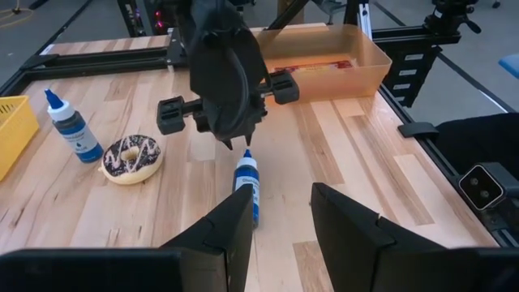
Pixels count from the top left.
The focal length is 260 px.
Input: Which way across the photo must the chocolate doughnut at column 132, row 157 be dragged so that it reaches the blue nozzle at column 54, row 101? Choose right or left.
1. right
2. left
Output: 2
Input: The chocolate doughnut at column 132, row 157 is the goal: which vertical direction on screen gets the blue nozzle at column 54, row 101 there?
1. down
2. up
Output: 1
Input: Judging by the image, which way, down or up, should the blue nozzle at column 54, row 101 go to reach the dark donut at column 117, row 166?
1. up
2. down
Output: 2
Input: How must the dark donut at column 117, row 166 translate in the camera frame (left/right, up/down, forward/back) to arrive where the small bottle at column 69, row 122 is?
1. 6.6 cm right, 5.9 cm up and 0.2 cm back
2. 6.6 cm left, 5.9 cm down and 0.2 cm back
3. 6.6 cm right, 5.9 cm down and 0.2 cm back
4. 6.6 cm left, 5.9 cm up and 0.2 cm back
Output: 4
